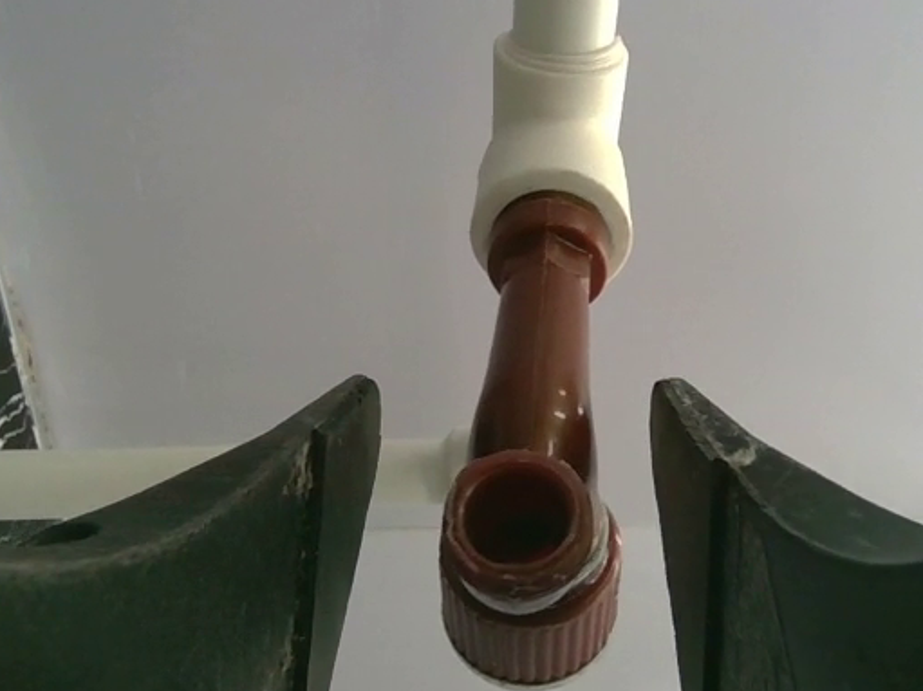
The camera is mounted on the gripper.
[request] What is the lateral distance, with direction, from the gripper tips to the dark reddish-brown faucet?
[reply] right 0.4 centimetres
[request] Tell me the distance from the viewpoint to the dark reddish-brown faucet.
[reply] 11.5 centimetres
